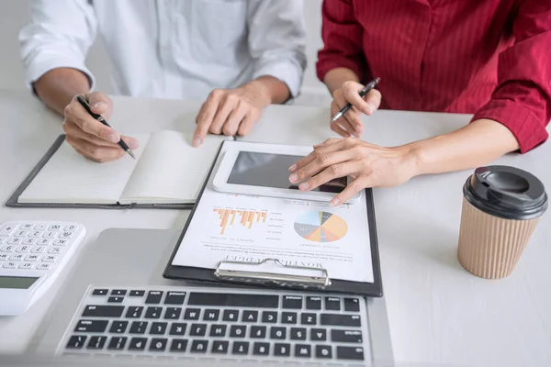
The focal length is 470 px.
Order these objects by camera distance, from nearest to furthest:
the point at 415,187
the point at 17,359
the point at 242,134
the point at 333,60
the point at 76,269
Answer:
the point at 17,359 → the point at 76,269 → the point at 415,187 → the point at 242,134 → the point at 333,60

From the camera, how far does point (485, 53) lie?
0.98 meters

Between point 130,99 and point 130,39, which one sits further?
point 130,39

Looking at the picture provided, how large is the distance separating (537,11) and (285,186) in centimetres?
56

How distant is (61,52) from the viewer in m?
1.06

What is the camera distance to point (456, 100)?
3.49ft

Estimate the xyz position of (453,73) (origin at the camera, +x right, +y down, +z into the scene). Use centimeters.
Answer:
(39, -24, 102)

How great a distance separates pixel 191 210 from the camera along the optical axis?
0.66 m

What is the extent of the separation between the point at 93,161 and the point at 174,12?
1.91 feet

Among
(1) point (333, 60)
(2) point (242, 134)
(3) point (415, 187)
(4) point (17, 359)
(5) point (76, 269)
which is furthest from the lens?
(1) point (333, 60)

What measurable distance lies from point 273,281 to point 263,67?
2.46 ft

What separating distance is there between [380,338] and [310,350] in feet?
0.25

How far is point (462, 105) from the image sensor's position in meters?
1.07

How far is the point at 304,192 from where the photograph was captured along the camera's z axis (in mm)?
663

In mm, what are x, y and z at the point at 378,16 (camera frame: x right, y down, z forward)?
(221, -359, 1001)

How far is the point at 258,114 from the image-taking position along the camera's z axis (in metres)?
0.92

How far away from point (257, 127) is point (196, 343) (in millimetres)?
511

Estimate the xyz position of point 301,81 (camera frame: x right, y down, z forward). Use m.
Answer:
(0.07, -0.26, 1.19)

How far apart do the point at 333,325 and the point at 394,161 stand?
305 millimetres

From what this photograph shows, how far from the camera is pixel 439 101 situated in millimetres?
1077

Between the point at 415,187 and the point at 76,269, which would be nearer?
the point at 76,269

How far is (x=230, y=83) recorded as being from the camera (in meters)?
1.33

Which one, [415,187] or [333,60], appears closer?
[415,187]
